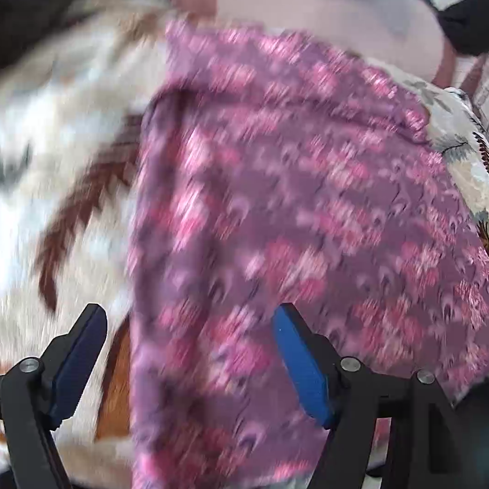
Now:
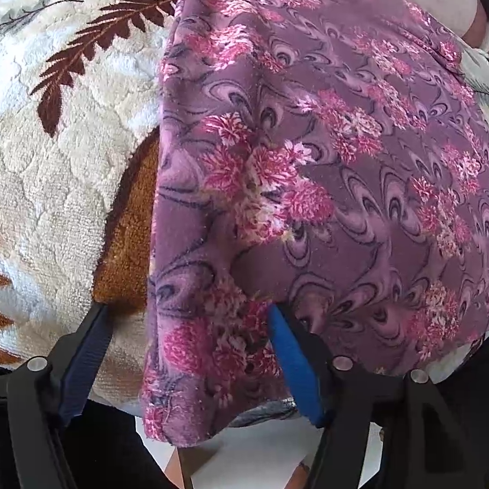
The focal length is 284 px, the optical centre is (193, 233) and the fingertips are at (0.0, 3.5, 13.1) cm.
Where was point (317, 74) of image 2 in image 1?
[267, 226]
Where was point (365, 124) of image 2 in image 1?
[311, 265]
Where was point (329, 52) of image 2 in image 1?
[283, 188]
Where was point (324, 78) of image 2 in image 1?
[274, 226]
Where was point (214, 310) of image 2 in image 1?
[177, 439]
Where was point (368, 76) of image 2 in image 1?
[321, 203]
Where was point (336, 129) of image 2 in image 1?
[280, 284]
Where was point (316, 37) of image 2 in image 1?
[271, 172]
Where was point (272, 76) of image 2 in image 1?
[223, 245]
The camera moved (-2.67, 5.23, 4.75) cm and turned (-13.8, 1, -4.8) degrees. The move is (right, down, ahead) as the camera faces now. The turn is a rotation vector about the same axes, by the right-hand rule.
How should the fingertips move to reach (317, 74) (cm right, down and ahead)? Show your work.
Same point in image 1: (267, 226)
Lens distortion: too large to triangulate
Depth ~ 14.9 cm
Right of the camera ~ 8.0 cm
Down from the camera ~ -10.2 cm
From the fingertips = (right, down, depth) - fingertips = (8.0, -10.2, 14.9) - (0.0, 3.5, 13.1) = (8.0, -13.7, 1.8) cm
Would closing now pinch that exact spot? no
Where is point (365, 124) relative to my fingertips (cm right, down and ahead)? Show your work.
Same point in image 1: (311, 265)
Lens distortion: too large to triangulate
Depth ~ 14.2 cm
Right of the camera ~ 10.6 cm
Down from the camera ~ -6.7 cm
From the fingertips = (right, down, depth) - fingertips = (10.6, -6.7, 14.2) - (0.0, 3.5, 13.1) = (10.6, -10.2, 1.1) cm
Would closing now pinch that exact spot? no
